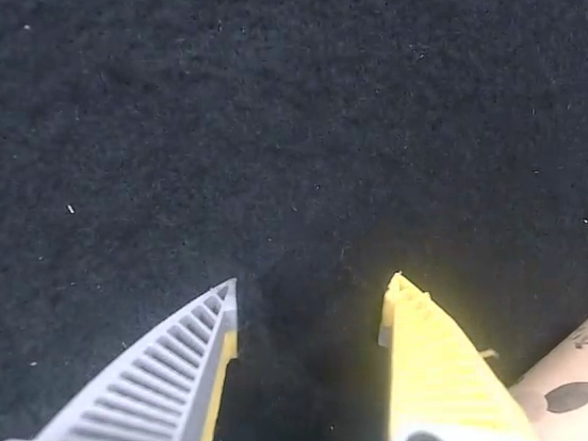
**Question:** Point (165,242) vs point (111,437): is the first one nearer the camera?
Options: No | Yes
**Answer:** No

**Question:** Please determine whether point (337,333) is closer to the camera than point (441,422).
Options: Yes | No
**Answer:** No

**Question:** Point (441,422) is how far from point (165,242)?
Options: 9.2 cm | 4.3 cm
**Answer:** 9.2 cm

**Question:** Next, the distance between point (337,333) and point (393,201).
Options: 8.2 cm | 1.7 cm | 2.9 cm | 4.9 cm
**Answer:** 4.9 cm

**Question:** What distance is point (213,217) from the camera at?
Options: 32.4 cm | 14.9 cm | 70.5 cm | 6.8 cm
**Answer:** 14.9 cm

